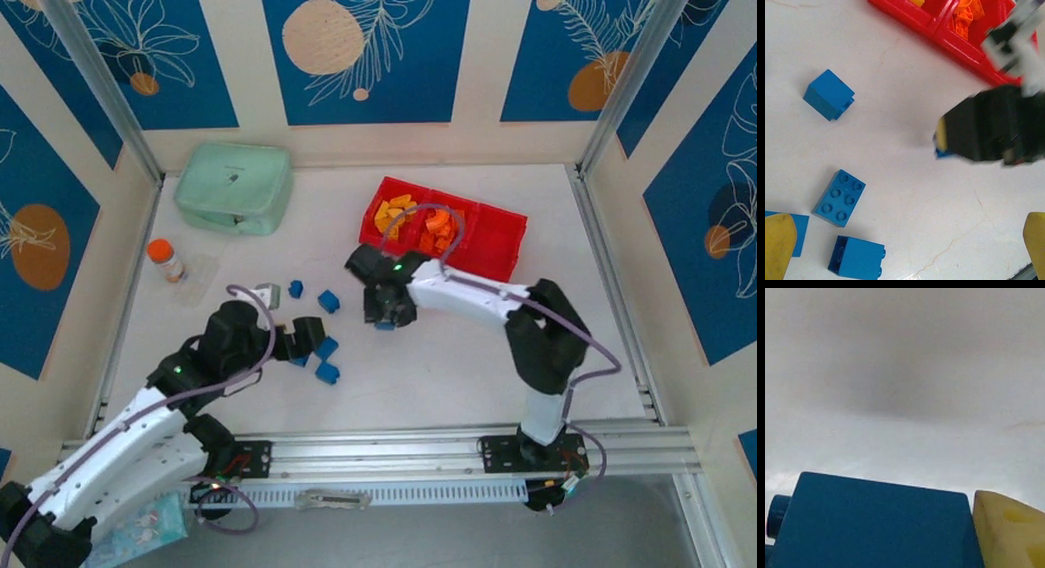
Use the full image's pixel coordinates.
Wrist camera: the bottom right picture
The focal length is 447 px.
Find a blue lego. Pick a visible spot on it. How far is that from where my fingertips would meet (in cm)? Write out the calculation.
Where the fingertips would meet: at (864, 523), depth: about 9.4 cm
Blue lego: at (873, 550), depth: about 7.6 cm
Ahead = object depth - fingertip depth = 7.6 - 9.4 = -1.8 cm
Right of the fingertips: about 0.1 cm
Down from the fingertips: about -0.2 cm
Straight-line distance = sqrt(ahead^2 + right^2 + down^2) = sqrt((-1.8)^2 + 0.1^2 + (-0.2)^2) = 1.8 cm
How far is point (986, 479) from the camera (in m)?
0.153
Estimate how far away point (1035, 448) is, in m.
0.149
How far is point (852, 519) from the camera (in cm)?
8.2
